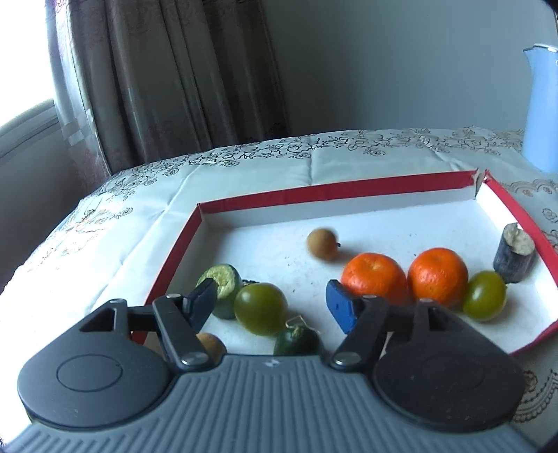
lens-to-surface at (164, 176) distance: 44cm
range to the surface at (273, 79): 107cm
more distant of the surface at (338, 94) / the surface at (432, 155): The surface at (338, 94)
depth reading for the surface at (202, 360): 6cm
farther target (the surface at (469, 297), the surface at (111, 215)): The surface at (111, 215)
